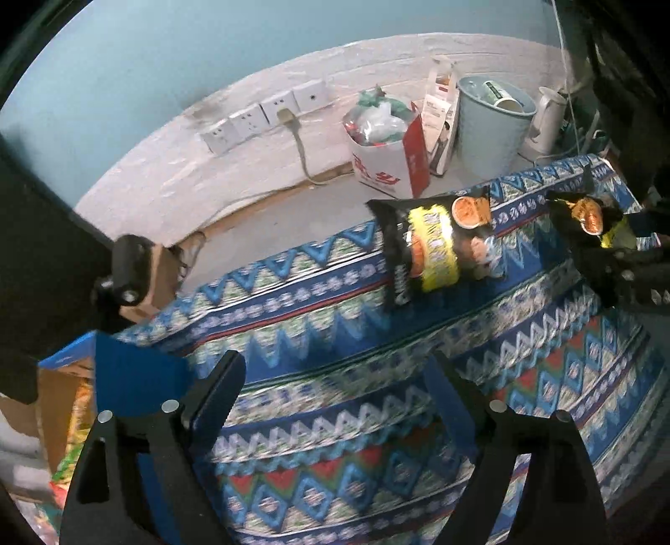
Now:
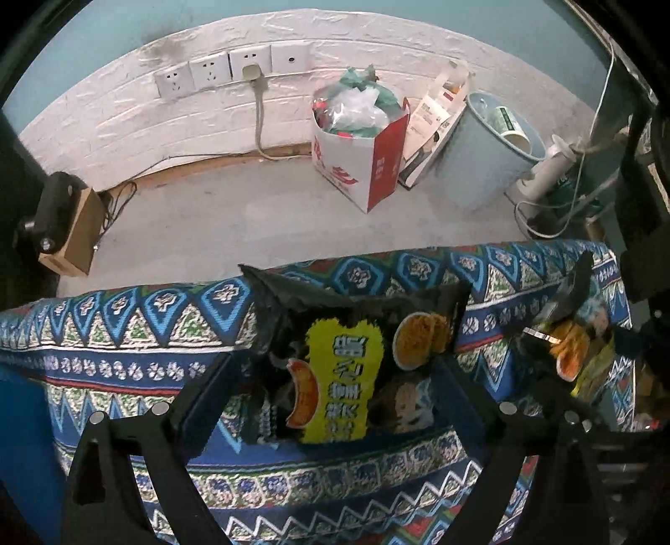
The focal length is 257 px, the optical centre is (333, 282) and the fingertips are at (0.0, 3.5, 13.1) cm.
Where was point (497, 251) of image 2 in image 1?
[505, 176]
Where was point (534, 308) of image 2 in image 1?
[541, 200]
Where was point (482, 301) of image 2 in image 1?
[502, 201]
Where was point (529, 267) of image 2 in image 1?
[528, 178]
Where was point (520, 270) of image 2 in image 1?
[522, 181]
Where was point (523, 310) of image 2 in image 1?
[533, 203]
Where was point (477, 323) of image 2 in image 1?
[506, 215]
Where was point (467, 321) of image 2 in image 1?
[499, 216]
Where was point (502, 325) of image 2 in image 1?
[523, 214]
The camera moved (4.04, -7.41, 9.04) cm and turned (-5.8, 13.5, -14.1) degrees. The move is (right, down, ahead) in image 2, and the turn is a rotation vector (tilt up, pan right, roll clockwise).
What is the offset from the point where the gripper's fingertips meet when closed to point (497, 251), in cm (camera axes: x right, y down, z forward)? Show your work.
In image 1: (505, 176)
Lens distortion: too large to triangulate
Estimated depth ≈ 15.7 cm
Right of the camera ≈ 11.8 cm
Down from the camera ≈ -2.2 cm
Offset = (right, down, depth) - fingertips = (11.8, -2.2, 15.7) - (0.0, 3.5, 13.1) = (11.8, -5.7, 2.6) cm
Between the fingers? no
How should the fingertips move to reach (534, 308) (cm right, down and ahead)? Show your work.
In image 1: (541, 200)
Lens distortion: too large to triangulate
Estimated depth ≈ 13.9 cm
Right of the camera ≈ 14.2 cm
Down from the camera ≈ 1.8 cm
Offset = (right, down, depth) - fingertips = (14.2, 1.8, 13.9) - (0.0, 3.5, 13.1) = (14.2, -1.7, 0.8) cm
Between the fingers? no
